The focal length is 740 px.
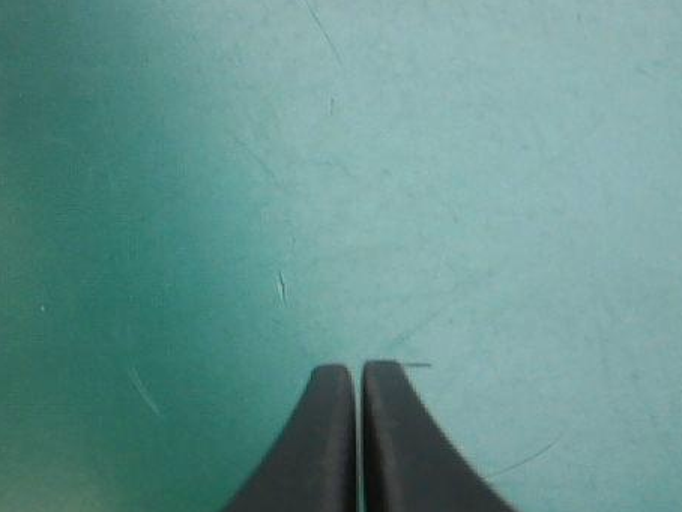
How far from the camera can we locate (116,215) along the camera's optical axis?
0.855ft

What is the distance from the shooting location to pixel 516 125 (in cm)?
26.7

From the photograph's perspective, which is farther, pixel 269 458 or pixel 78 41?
pixel 78 41

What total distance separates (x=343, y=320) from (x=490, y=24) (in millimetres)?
127

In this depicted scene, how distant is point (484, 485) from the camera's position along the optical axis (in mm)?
82

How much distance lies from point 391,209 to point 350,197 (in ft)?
0.049

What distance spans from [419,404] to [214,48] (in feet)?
0.692

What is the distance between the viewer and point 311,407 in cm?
10.1

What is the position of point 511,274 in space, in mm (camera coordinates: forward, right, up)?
(252, 58, -6)

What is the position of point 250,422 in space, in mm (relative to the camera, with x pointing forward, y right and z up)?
(240, -29, -53)

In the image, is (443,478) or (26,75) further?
(26,75)

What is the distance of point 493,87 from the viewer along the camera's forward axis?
0.890 ft

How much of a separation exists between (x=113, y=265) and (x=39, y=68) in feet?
0.275

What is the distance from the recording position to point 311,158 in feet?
0.870

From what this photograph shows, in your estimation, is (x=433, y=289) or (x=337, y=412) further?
(x=433, y=289)

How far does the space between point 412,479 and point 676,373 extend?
187 mm

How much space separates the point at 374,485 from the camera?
9.6 centimetres

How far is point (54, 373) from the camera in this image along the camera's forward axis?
9.67 inches

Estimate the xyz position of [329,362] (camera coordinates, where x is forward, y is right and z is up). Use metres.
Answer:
(0.245, -0.004, -0.035)

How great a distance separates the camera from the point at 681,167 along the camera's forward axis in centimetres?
26.1

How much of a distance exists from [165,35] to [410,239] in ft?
0.401
